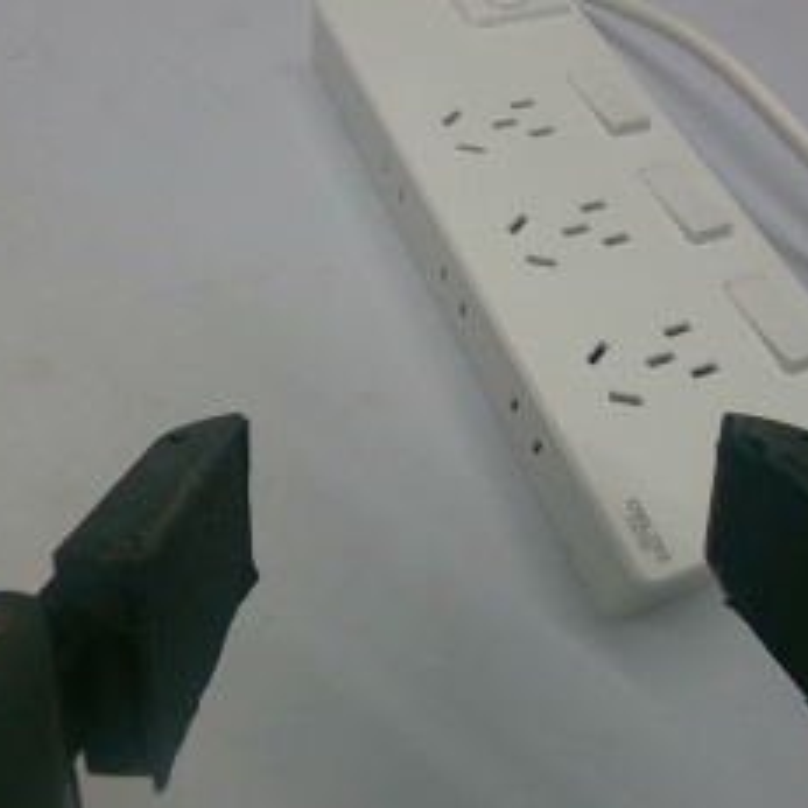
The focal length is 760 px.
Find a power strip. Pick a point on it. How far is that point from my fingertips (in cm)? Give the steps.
Where the fingertips would meet: at (471, 463), depth ~ 11.2 cm
Power strip: at (638, 323), depth ~ 19.1 cm
Ahead = object depth - fingertip depth = 19.1 - 11.2 = 7.9 cm
Right of the fingertips ~ 4.8 cm
Down from the fingertips ~ -3.1 cm
Straight-line distance = sqrt(ahead**2 + right**2 + down**2) = sqrt(7.9**2 + 4.8**2 + (-3.1)**2) = 9.7 cm
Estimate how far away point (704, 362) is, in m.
0.188
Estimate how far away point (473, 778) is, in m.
0.158
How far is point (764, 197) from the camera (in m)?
0.253
